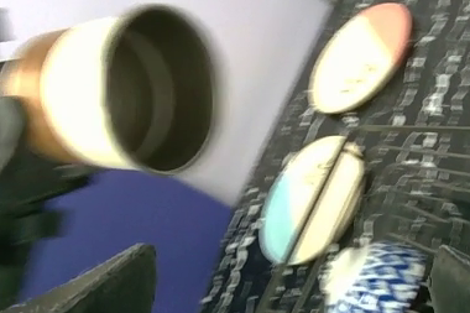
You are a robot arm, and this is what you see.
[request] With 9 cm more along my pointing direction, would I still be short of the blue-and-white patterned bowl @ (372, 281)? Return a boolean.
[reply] true
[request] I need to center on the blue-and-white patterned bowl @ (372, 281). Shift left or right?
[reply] right
